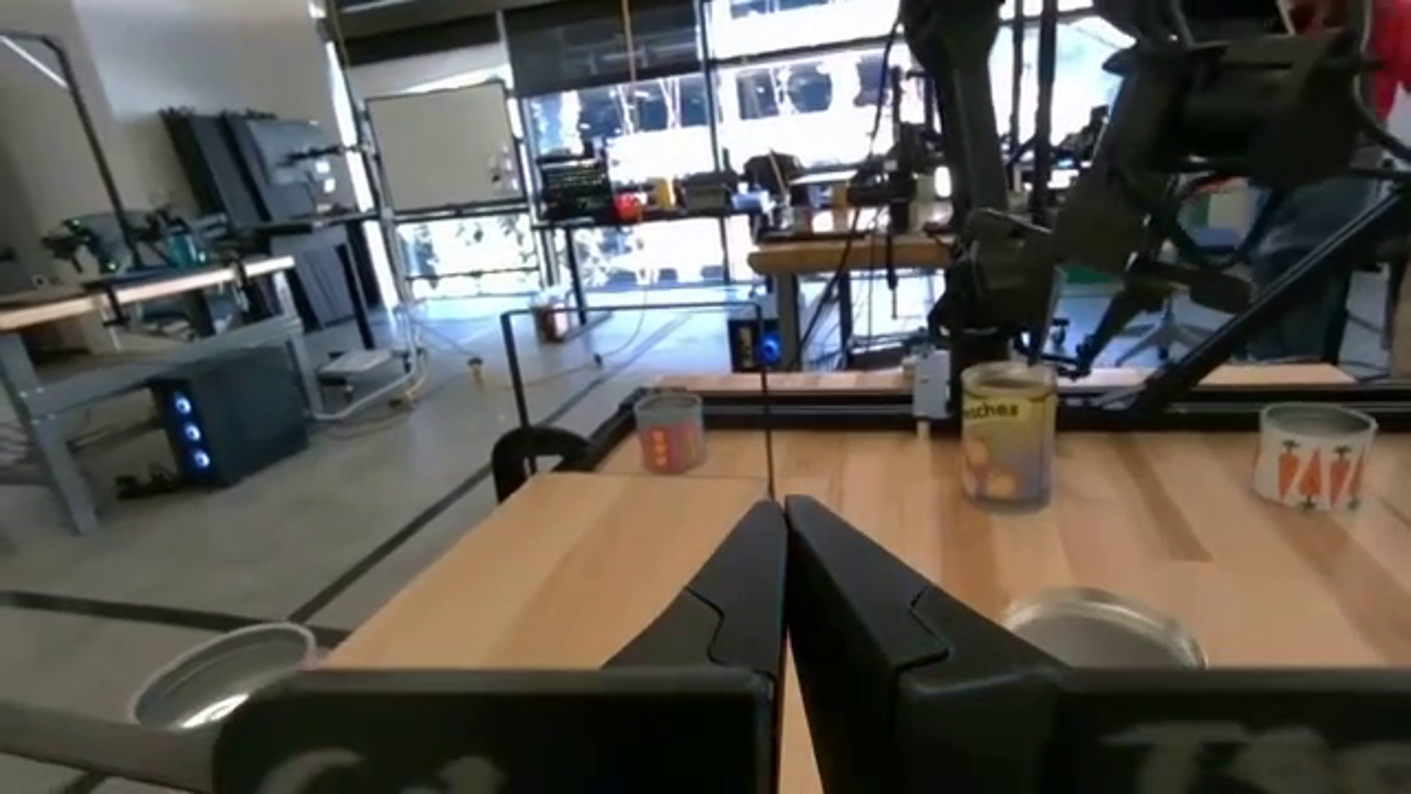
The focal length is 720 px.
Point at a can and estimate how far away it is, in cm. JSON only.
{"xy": [1006, 387], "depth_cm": 52.0}
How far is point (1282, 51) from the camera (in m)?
0.37
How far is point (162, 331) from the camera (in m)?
2.98
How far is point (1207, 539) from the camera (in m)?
0.47
